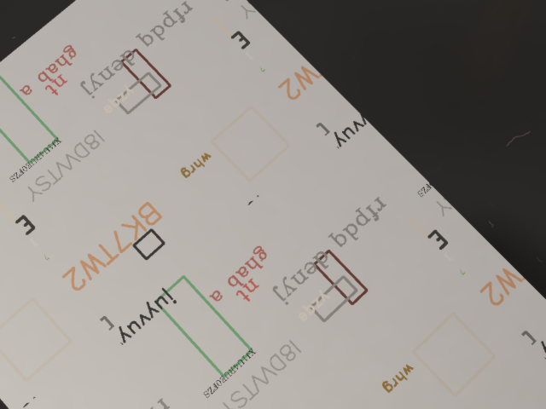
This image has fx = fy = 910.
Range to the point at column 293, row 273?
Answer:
41.7 centimeters.
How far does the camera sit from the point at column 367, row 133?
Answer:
43.3 centimeters.
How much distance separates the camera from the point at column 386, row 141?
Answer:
43.2 centimeters.
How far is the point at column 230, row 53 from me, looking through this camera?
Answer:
44.1 centimeters.
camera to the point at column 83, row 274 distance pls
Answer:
41.5 centimeters.
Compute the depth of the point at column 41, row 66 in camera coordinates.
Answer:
43.8 centimeters.
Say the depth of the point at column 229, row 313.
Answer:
41.2 centimeters.
